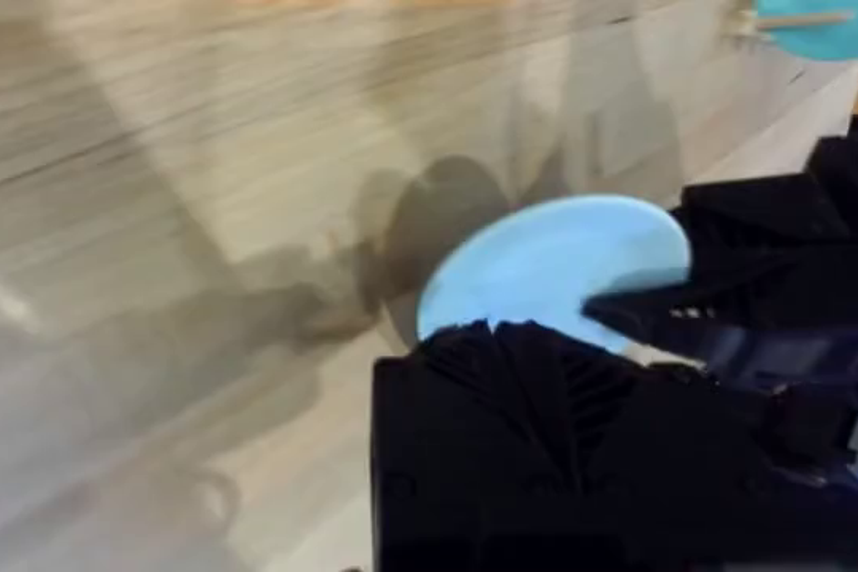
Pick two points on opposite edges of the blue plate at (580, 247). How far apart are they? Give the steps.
Physical size ≈ 10.1 cm
Opposite edges: (443, 262), (686, 278)
Size in the image = √((686 − 443)² + (278 − 262)²) = 244 px
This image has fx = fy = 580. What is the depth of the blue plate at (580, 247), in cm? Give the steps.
Distance = focal length × physical size / size in the image = 580 × 10.1 / 244 = 24.0 cm
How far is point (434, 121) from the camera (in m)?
0.241
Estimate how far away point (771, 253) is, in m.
0.223
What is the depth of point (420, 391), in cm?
15.3
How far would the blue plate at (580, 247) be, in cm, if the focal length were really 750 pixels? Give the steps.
Distance = focal length × physical size / size in the image = 750 × 10.1 / 244 = 31.0 cm
